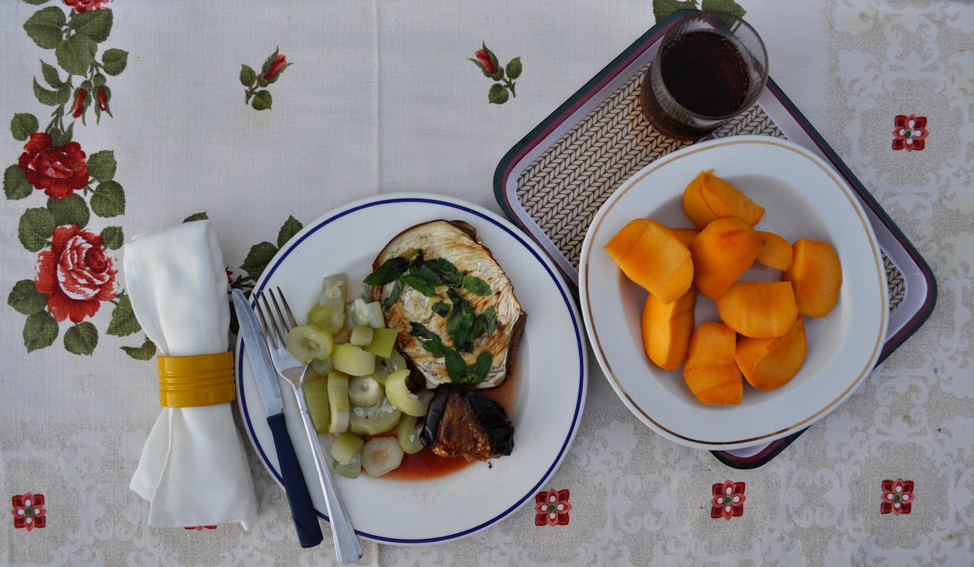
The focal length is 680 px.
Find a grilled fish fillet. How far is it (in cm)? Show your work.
Position in the image: (422, 306)
Edges: (414, 226), (495, 386)
Span in the image = sqrt((495 - 414)**2 + (386 - 226)**2) = 179 px
Actual span ~ 13.2 cm
Distance = focal length * actual span / span in the image = 680 * 13.2 / 179 = 50.1 cm
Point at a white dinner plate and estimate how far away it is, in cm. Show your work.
Position in the image: (532, 395)
Edges: (357, 203), (505, 516)
Span in the image = sqrt((505 - 357)**2 + (516 - 203)**2) = 346 px
Actual span ~ 26.3 cm
Distance = focal length * actual span / span in the image = 680 * 26.3 / 346 = 51.7 cm
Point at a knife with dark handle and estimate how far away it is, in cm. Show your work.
Position in the image: (278, 424)
Edges: (236, 290), (313, 546)
Span in the image = sqrt((313 - 236)**2 + (546 - 290)**2) = 267 px
Actual span ~ 19.9 cm
Distance = focal length * actual span / span in the image = 680 * 19.9 / 267 = 50.7 cm
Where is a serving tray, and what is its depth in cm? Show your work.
Position in the image: (630, 143)
Edges: (533, 131), (934, 295)
Span in the image = sqrt((934 - 533)**2 + (295 - 131)**2) = 433 px
Actual span ~ 34.4 cm
Distance = focal length * actual span / span in the image = 680 * 34.4 / 433 = 54.0 cm
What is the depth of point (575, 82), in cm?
54.3
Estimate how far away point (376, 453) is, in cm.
51.2
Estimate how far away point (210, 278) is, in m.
0.508
